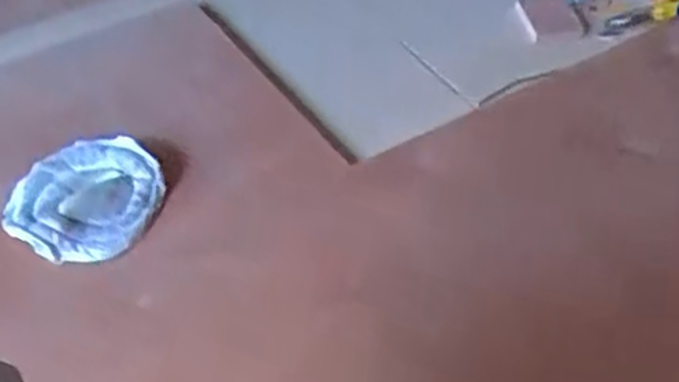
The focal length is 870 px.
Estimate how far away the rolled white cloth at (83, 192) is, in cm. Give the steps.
Opposite edges: (5, 202), (163, 202)
Actual size ~ 19.4 cm
Apparent size = 163 - 5 = 158 px
Distance from the camera = focal length * actual size / apparent size = 870 * 19.4 / 158 = 106.8 cm
